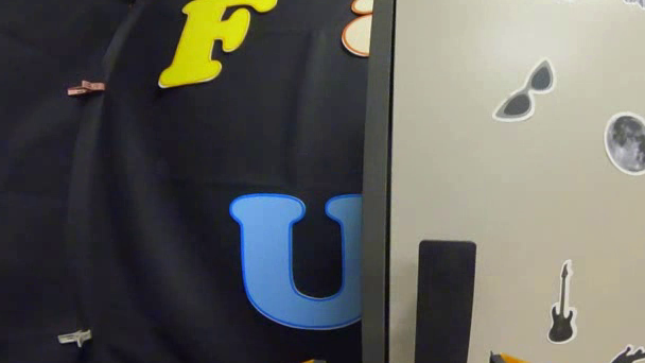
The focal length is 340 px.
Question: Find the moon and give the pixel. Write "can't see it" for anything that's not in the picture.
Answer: (632, 142)

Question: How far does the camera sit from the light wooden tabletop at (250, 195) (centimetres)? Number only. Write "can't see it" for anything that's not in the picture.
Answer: can't see it

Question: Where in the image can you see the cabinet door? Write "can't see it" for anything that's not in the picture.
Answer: (584, 220)

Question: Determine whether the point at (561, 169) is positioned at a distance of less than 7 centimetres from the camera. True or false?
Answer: False.

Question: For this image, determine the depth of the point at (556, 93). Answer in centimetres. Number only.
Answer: 18.8

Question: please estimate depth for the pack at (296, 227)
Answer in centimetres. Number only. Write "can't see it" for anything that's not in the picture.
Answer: can't see it

